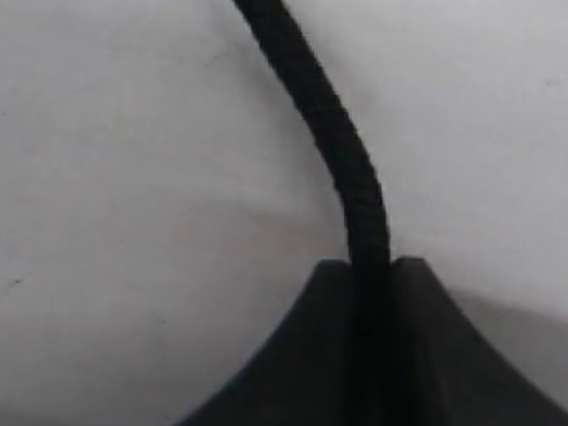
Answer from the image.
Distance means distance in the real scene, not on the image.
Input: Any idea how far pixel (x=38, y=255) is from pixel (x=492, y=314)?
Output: Roughly 3.3 in.
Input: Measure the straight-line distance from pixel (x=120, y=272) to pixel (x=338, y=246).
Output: Estimated: 1.6 in.
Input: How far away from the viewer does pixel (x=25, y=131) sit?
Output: The depth is 5.5 in.
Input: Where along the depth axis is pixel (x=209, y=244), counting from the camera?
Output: About 5.6 in from the camera.
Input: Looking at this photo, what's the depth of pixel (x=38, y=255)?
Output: Depth: 5.6 in.
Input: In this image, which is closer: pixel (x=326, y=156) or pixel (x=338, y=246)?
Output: Pixel (x=326, y=156) is nearer.
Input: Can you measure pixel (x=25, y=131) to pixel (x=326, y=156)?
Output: It comes to 2.1 in.
